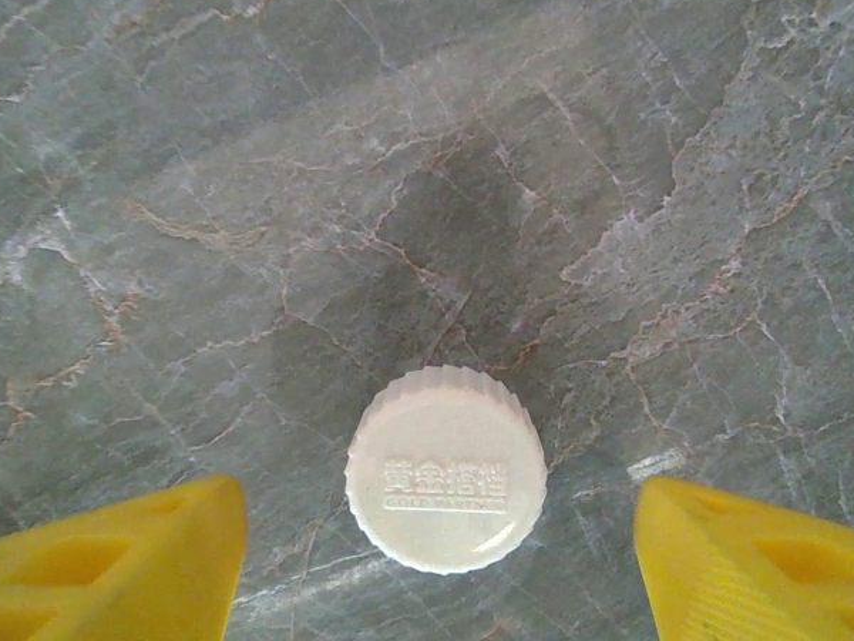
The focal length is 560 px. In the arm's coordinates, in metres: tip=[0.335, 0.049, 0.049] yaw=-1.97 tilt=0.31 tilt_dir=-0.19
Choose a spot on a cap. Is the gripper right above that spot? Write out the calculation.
Cap: at (447, 469)
Where the gripper would land: (446, 458)
Error right in the picture ≈ 0.000 m
Error up in the picture ≈ -0.002 m
Picture right, in the arm's axes = (cos(yaw), sin(yaw)) = (cos(-1.97), sin(-1.97)) = (-0.389, -0.921)
Picture up, in the arm's axes = (-sin(yaw), cos(yaw)) = (0.921, -0.389)
Move = error right · picture right + error up · picture up = 0.000 · (-0.389, -0.921) + (-0.002) · (0.921, -0.389) = (-0.002, 0.001) m
Goal = tip + move = (0.335, 0.049) + (-0.002, 0.001) = (0.333, 0.050) m
Distance to move = √((-0.002)² + 0.001²) = 0.002 m
Lined up (within 0.02 m)? 0.002 < 0.02, so yes
